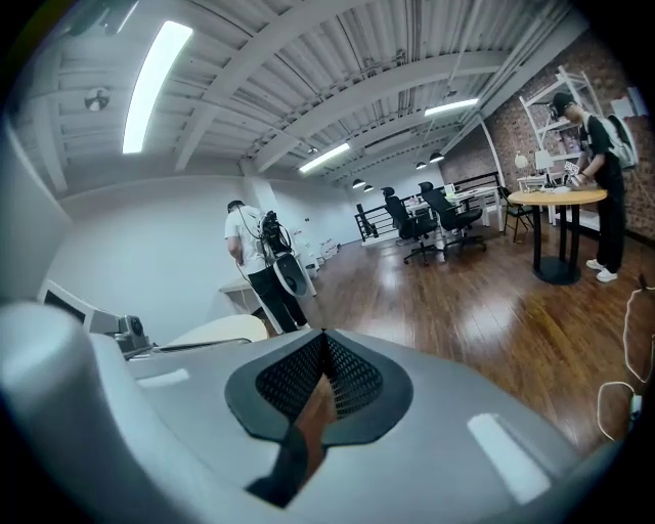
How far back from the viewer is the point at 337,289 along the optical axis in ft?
7.350

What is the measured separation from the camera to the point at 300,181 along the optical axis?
396.0cm

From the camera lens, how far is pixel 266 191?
266.1cm

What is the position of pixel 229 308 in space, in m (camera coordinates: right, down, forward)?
(-1.389, 0.719, 1.836)

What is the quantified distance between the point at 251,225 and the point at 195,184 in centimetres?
161.2

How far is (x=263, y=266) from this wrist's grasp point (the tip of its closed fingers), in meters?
1.227

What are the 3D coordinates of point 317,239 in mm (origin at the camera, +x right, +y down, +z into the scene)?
(-348, -448, 4130)

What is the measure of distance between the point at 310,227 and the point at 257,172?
1860mm

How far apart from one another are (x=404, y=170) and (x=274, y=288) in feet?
16.417

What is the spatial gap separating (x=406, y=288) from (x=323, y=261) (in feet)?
8.877

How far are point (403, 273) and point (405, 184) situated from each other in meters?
3.781

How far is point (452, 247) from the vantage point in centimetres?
191.0

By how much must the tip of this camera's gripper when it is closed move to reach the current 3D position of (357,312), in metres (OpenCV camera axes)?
(0.285, 0.526, 1.408)

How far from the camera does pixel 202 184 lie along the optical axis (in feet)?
5.833

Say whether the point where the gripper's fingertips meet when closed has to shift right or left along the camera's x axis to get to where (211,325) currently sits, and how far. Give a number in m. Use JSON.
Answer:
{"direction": "left", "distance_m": 0.651}

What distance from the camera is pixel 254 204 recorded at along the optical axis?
2497mm

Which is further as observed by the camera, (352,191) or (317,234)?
(352,191)

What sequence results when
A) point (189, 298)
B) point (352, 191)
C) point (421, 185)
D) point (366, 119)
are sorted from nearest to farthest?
point (189, 298), point (421, 185), point (366, 119), point (352, 191)

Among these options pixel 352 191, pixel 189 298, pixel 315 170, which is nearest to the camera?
pixel 189 298

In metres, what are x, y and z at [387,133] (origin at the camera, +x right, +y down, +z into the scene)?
(1.226, -2.661, 2.690)

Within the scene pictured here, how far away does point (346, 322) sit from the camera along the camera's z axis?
4.658 feet

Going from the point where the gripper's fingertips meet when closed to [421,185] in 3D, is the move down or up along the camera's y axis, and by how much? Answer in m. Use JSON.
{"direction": "up", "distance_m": 1.081}

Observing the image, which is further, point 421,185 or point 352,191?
point 352,191

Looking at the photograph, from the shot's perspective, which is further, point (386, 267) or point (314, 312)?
point (386, 267)

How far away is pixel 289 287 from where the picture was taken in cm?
115.7

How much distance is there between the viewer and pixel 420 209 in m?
2.581

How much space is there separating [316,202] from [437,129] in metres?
4.006
